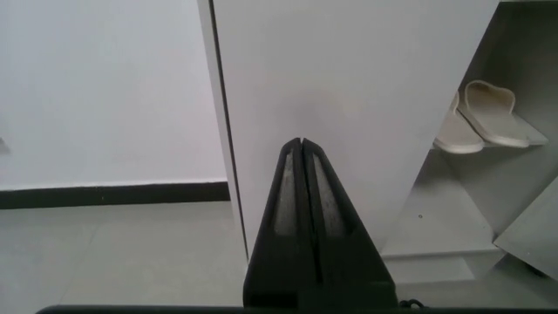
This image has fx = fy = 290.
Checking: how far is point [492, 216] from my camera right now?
63.6 centimetres.

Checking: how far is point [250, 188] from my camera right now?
42.0 centimetres.

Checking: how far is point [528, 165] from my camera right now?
54.0 centimetres.

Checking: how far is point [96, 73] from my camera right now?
61.6 centimetres.

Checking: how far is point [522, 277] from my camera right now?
73.9 centimetres.

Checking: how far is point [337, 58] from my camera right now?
29.7 centimetres.

